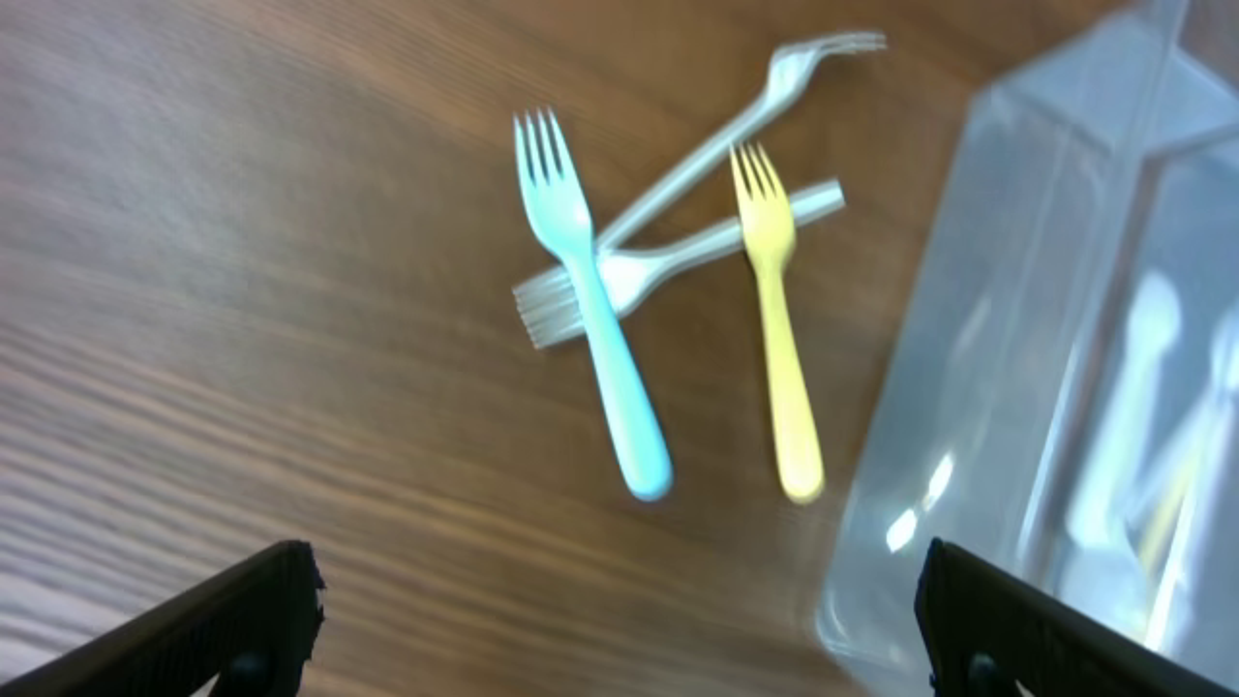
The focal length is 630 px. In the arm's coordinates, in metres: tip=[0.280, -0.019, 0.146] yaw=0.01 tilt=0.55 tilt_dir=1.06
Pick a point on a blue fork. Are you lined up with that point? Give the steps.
Blue fork: at (589, 320)
Where the gripper would land: (500, 440)
Error right in the picture ≈ 0.033 m
Error up in the picture ≈ 0.048 m
Picture right, in the arm's axes = (cos(yaw), sin(yaw)) = (cos(0.01), sin(0.01)) = (1.000, 0.010)
Picture up, in the arm's axes = (-sin(yaw), cos(yaw)) = (-0.010, 1.000)
Move = error right * picture right + error up * picture up = 0.033 * (1.000, 0.010) + 0.048 * (-0.010, 1.000) = (0.033, 0.048) m
New position = tip + move = (0.280, -0.019) + (0.033, 0.048) = (0.313, 0.029) m
Distance to move = sqrt(0.033^2 + 0.048^2) = 0.058 m
Lined up (within 0.02 m)? 0.058 >= 0.02, so no
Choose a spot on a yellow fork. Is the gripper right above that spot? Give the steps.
Yellow fork: at (777, 328)
Where the gripper would land: (500, 440)
Error right in the picture ≈ 0.120 m
Error up in the picture ≈ 0.047 m
Picture right, in the arm's axes = (cos(yaw), sin(yaw)) = (cos(0.01), sin(0.01)) = (1.000, 0.010)
Picture up, in the arm's axes = (-sin(yaw), cos(yaw)) = (-0.010, 1.000)
Move = error right * picture right + error up * picture up = 0.120 * (1.000, 0.010) + 0.047 * (-0.010, 1.000) = (0.120, 0.048) m
New position = tip + move = (0.280, -0.019) + (0.120, 0.048) = (0.400, 0.029) m
Distance to move = sqrt(0.120^2 + 0.048^2) = 0.129 m
Lined up (within 0.02 m)? 0.129 >= 0.02, so no
